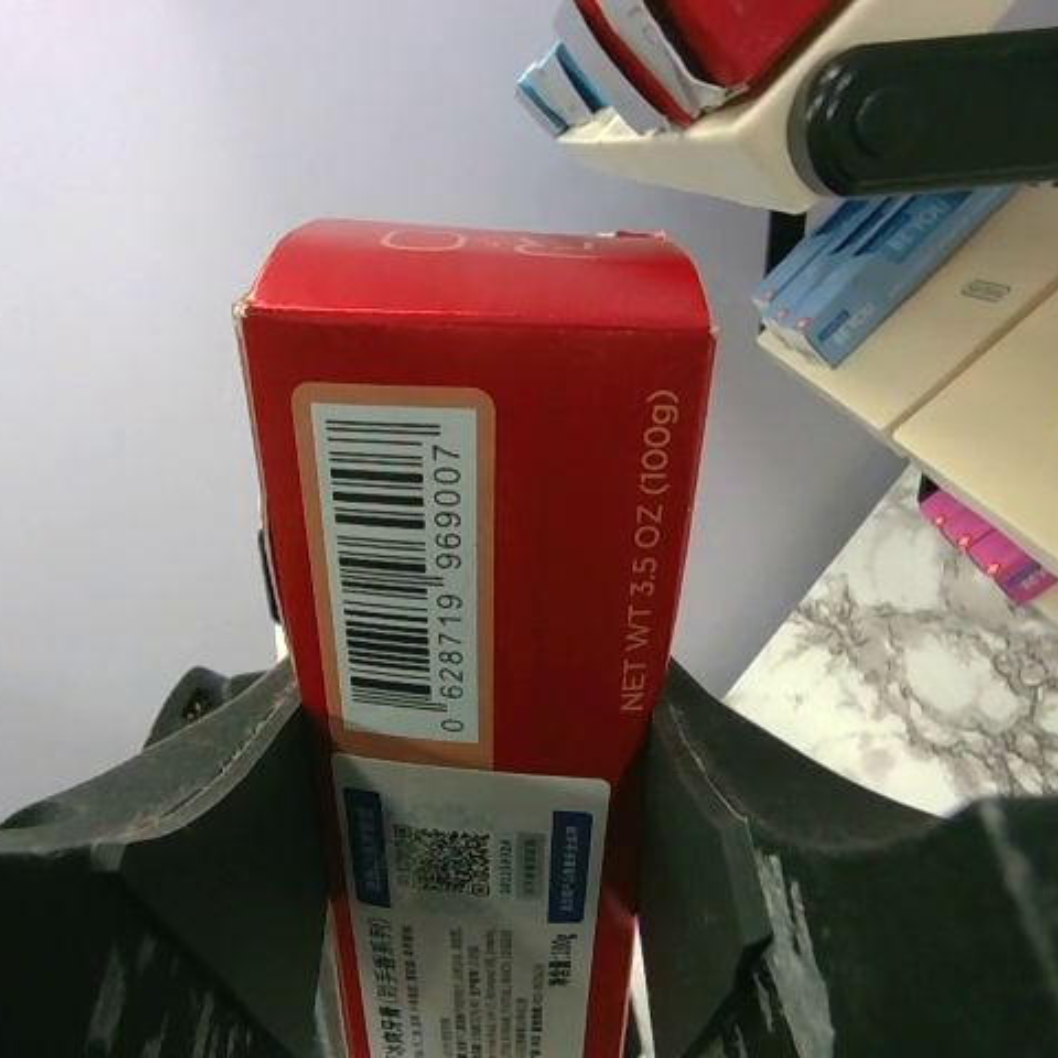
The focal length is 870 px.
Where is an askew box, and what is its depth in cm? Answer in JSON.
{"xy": [477, 402], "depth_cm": 8.8}
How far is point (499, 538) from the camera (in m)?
0.095
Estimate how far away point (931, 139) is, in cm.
14.8
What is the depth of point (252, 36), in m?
0.634
